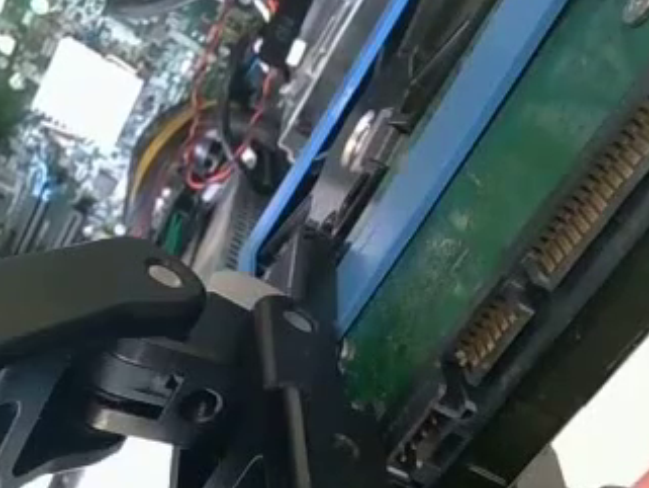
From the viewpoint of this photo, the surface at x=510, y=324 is 10.6 centimetres away.
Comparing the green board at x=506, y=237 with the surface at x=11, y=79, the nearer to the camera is the green board at x=506, y=237.
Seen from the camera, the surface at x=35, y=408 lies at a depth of 9.6 centimetres.
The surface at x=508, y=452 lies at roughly 11.0 centimetres from the camera.
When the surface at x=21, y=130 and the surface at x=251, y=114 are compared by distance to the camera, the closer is the surface at x=251, y=114.
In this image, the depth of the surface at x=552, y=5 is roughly 11.9 centimetres.
